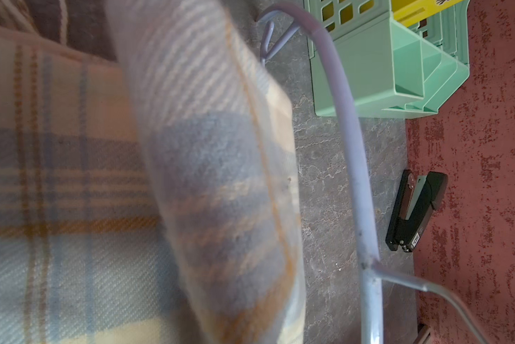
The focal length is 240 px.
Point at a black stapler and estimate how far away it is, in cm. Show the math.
Position in the image: (422, 192)
Edges: (404, 251), (425, 175)
Apparent span = √((425 - 404)² + (251 - 175)²) = 79 px
Physical span ≈ 13.6 cm
Depth = focal length · physical span / apparent span = 240 · 13.6 / 79 = 41.3 cm
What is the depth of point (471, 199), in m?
0.443
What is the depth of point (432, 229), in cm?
49.4
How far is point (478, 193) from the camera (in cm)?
43.3
